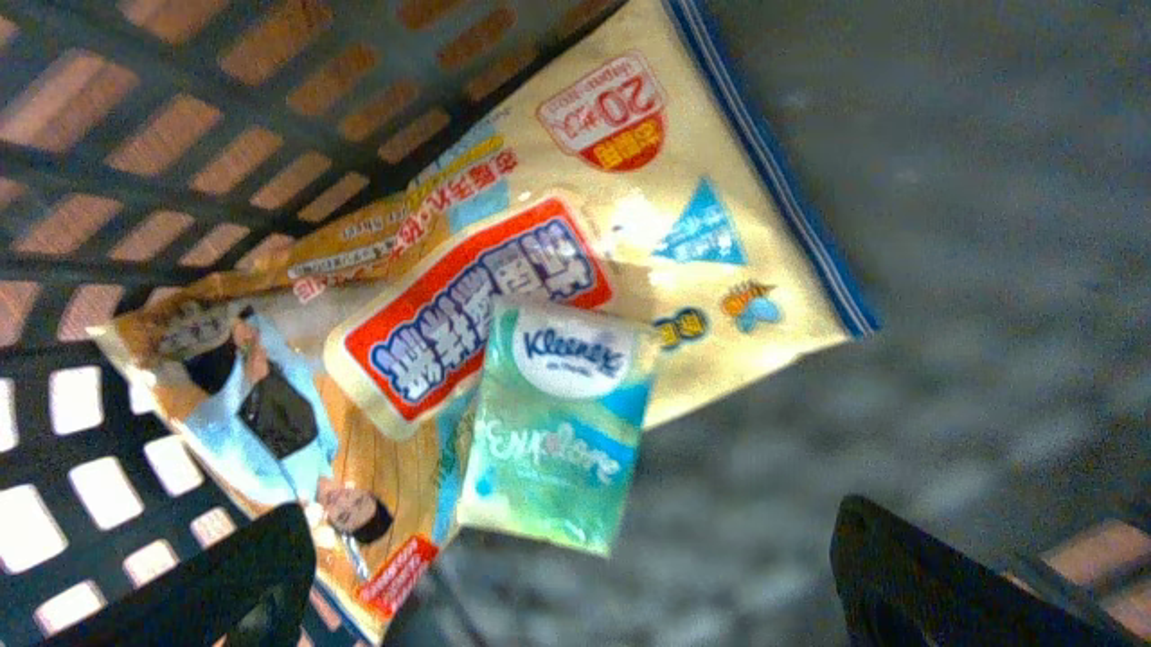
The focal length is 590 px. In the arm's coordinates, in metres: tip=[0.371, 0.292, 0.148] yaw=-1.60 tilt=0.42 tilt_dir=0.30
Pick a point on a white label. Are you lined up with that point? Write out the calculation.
White label: pixel (572, 353)
Where the gripper would land: (612, 421)
Offset right in the image ~ -0.012 m
Offset up in the image ~ 0.021 m
Image right, in the arm's axes = (cos(yaw), sin(yaw)) = (cos(-1.60), sin(-1.60)) = (-0.029, -1.000)
Image up, in the arm's axes = (-sin(yaw), cos(yaw)) = (1.000, -0.029)
Move = offset right * image right + offset up * image up = -0.012 * (-0.029, -1.000) + 0.021 * (1.000, -0.029) = (0.021, 0.011) m
Goal = tip + move = (0.371, 0.292) + (0.021, 0.011) = (0.392, 0.303) m
Distance to move = sqrt(0.021**2 + 0.011**2) = 0.024 m
Lined up (within 0.02 m)? 0.024 >= 0.02, so no
